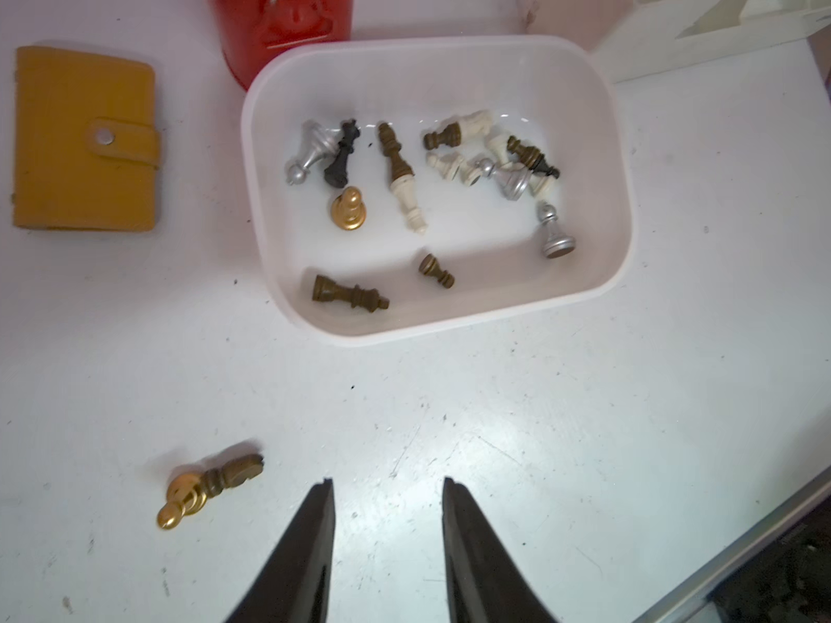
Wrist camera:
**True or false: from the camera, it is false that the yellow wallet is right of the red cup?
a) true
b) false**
a)

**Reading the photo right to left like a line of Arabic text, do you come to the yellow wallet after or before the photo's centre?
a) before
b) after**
b)

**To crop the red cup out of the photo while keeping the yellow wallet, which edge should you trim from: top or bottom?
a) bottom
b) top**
b)

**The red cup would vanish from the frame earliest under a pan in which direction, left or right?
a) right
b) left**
a)

